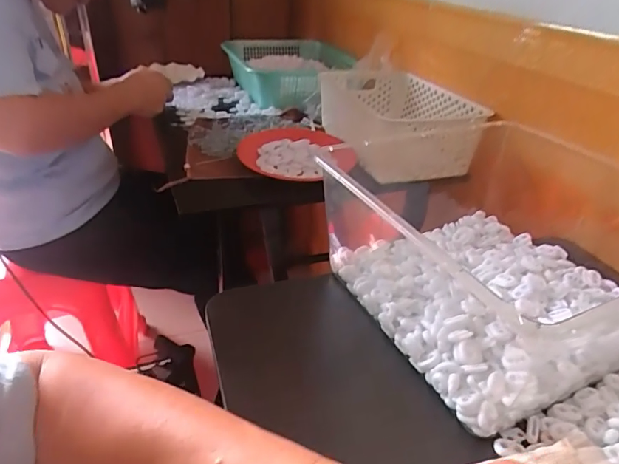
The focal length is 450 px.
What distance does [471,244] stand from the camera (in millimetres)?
551

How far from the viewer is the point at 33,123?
2.013 feet

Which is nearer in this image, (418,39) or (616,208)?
(616,208)

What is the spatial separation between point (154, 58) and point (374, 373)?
3.855ft

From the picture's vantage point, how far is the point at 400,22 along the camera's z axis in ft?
2.972

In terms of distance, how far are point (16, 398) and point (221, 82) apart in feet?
3.321

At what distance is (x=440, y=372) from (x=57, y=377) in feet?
0.935

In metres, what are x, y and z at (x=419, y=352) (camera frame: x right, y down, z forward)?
(0.100, 0.110, 0.405)

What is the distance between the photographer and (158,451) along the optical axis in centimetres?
24.0

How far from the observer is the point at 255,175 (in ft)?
2.297

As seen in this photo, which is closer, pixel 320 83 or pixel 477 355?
pixel 477 355

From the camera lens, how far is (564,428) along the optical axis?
34.7 centimetres

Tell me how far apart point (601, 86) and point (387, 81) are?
45.6 cm

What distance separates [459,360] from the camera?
1.252 feet

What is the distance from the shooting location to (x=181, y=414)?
0.256 m

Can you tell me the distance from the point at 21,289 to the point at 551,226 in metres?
0.960

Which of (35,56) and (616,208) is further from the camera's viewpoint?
(35,56)

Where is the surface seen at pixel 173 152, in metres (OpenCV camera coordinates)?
(-0.281, -0.165, 0.925)

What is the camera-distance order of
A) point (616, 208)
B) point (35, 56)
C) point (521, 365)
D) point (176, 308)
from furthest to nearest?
1. point (176, 308)
2. point (35, 56)
3. point (616, 208)
4. point (521, 365)

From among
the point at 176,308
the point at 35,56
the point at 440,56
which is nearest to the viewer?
the point at 35,56

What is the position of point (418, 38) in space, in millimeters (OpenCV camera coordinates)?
(232, -412, 950)

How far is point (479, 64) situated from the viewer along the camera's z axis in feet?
3.289

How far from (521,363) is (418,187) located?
0.417 m
